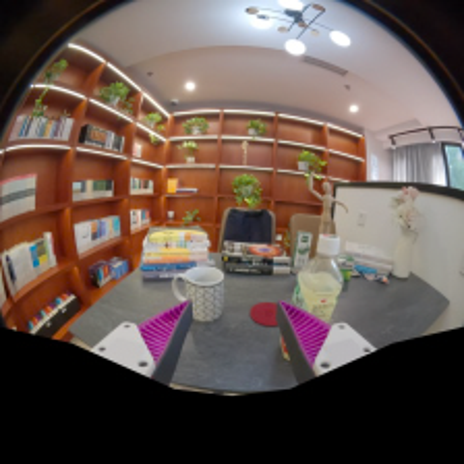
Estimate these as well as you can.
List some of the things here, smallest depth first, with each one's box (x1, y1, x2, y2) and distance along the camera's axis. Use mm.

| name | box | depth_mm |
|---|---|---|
| clear plastic bottle | [292, 234, 344, 323] | 199 |
| white patterned mug | [172, 267, 224, 321] | 319 |
| red round coaster | [251, 302, 278, 327] | 374 |
| wooden mannequin figure | [309, 174, 348, 234] | 589 |
| office chair | [290, 213, 336, 257] | 1268 |
| office chair | [218, 207, 276, 253] | 1296 |
| green potted plant | [298, 149, 327, 178] | 2274 |
| green potted plant | [247, 120, 267, 137] | 2300 |
| green potted plant | [182, 116, 209, 135] | 2315 |
| green potted plant | [232, 174, 263, 209] | 2412 |
| green potted plant | [178, 141, 199, 164] | 2435 |
| green potted plant | [182, 209, 201, 226] | 2698 |

